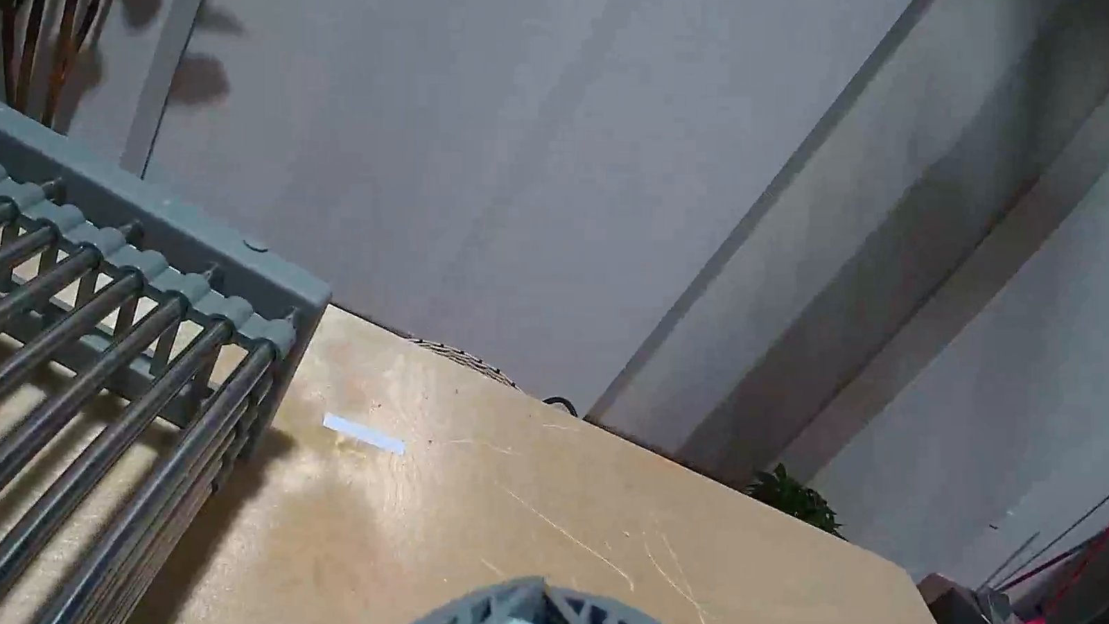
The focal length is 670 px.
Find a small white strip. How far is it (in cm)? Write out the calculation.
Position in the image: (362, 435)
Opposite edges: (323, 418), (405, 449)
Span in pixels = √((405 - 323)² + (449 - 418)²) = 88 px
Actual span ≈ 4.4 cm
Distance from the camera = focal length · actual span / span in pixels = 670 · 4.4 / 88 = 33.5 cm
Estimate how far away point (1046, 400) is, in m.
2.016
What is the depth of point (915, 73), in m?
1.598
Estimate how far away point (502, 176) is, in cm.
166.1
